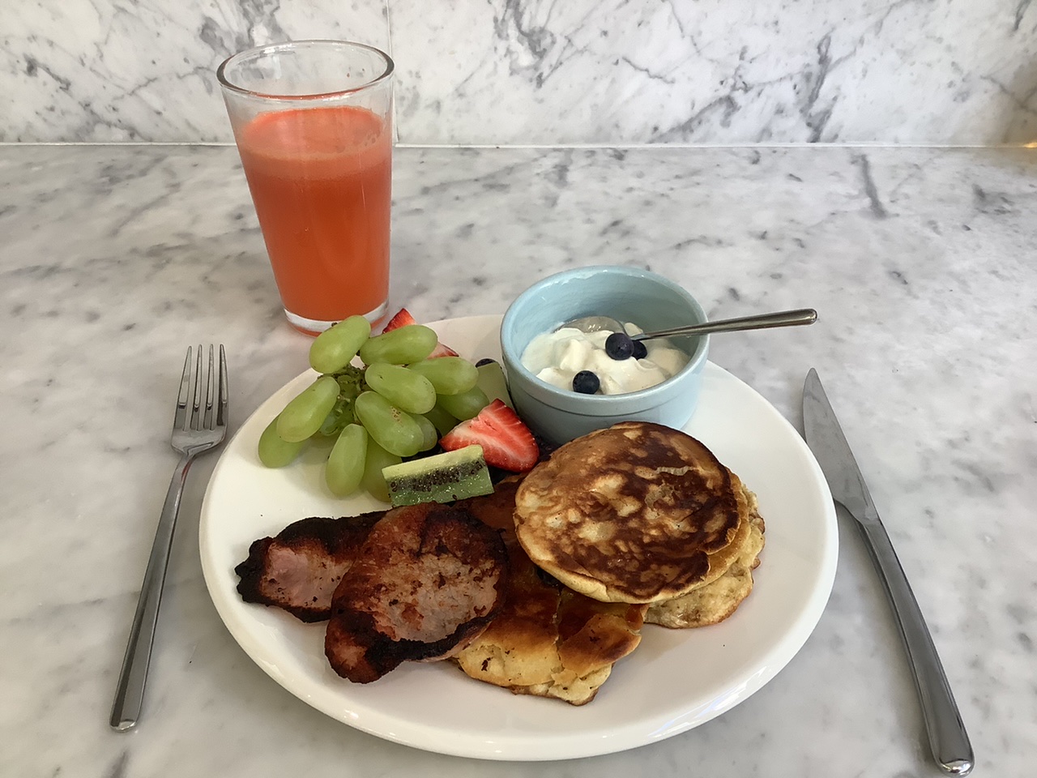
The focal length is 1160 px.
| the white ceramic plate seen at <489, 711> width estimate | 25 cm |
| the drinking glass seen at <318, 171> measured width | 8 cm |
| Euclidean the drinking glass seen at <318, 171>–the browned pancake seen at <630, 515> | 25 cm |
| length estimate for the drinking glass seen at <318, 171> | 15 cm |
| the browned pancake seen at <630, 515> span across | 10 cm |
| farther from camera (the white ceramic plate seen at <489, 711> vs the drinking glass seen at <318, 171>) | the drinking glass |
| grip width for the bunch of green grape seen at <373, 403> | 11 cm |
